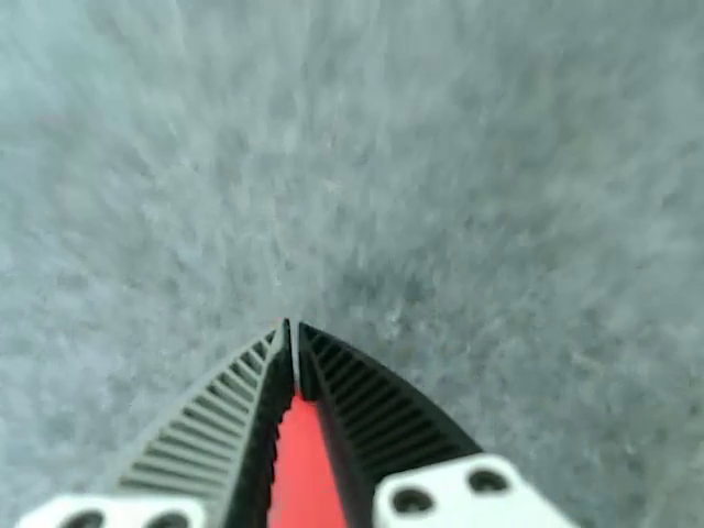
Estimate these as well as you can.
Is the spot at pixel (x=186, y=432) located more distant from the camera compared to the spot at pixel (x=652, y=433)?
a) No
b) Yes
a
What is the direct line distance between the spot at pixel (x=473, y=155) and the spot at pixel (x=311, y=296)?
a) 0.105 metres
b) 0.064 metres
b
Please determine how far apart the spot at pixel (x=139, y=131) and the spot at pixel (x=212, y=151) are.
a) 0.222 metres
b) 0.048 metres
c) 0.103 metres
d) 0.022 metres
d
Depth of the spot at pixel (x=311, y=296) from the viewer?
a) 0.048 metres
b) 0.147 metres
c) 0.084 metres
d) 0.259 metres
b
